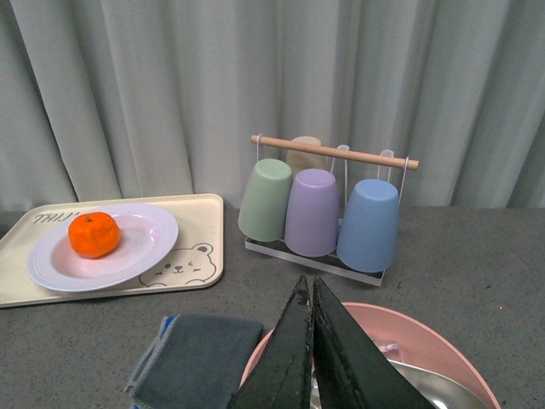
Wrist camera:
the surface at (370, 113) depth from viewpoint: 64.0 centimetres
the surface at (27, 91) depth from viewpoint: 56.0 centimetres
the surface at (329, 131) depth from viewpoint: 61.7 centimetres
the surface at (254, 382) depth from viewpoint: 6.3 centimetres
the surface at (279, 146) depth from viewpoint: 52.7 centimetres
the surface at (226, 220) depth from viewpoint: 66.1 centimetres
